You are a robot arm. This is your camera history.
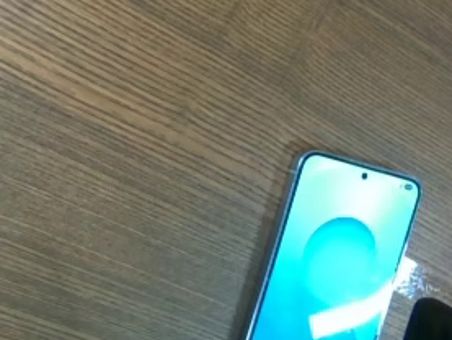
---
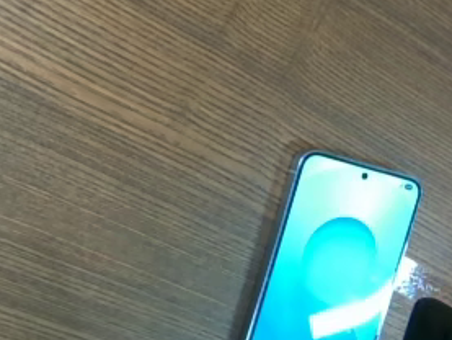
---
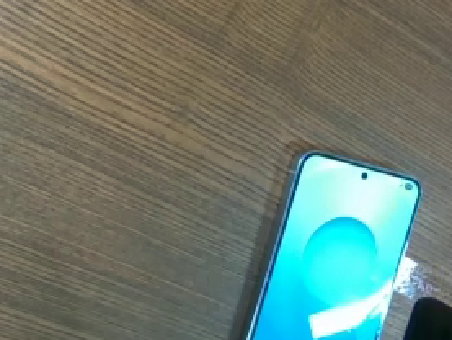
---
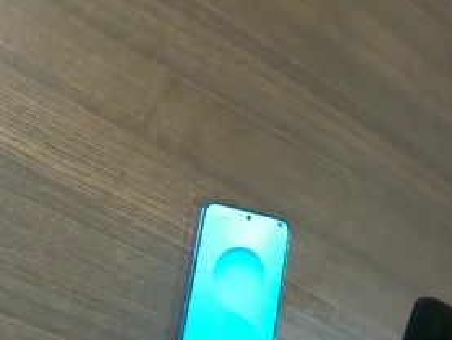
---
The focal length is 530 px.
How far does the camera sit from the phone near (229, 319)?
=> I'd estimate 14.1 inches.
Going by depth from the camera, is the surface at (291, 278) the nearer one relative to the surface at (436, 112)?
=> yes
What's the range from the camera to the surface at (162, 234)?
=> Estimated at 13.8 inches.
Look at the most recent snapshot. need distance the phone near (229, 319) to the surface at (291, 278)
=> About 2.4 inches, straight-line.
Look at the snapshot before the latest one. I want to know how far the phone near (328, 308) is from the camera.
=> 10.4 inches.
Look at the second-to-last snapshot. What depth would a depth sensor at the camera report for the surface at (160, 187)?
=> The depth is 9.0 inches.
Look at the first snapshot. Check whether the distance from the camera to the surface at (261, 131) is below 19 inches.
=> yes
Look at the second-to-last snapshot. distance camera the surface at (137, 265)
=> The surface at (137, 265) sits about 9.1 inches away.
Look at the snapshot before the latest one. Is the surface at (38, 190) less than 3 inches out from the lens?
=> no
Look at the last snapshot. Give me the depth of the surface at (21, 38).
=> The depth is 12.5 inches.
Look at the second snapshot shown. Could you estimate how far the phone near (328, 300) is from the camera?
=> Around 10.4 inches.
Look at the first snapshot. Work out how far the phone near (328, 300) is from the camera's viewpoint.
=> The phone near (328, 300) sits about 10.4 inches away.
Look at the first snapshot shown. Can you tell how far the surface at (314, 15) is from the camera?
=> Looks like 9.7 inches.
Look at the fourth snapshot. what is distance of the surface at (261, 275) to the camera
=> Depth: 14.7 inches.
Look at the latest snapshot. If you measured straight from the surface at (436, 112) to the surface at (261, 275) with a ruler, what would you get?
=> About 9.2 inches apart.
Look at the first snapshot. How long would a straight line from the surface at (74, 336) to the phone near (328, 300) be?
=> About 4.7 inches, straight-line.
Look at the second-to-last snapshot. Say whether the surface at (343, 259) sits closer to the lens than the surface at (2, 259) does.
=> no
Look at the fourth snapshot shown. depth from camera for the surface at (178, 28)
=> I'd estimate 14.7 inches.
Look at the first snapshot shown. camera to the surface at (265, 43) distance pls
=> I'd estimate 9.4 inches.
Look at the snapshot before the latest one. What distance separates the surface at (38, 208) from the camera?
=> Depth: 8.3 inches.
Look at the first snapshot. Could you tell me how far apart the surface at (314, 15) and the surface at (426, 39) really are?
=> Somewhere around 2.6 inches.
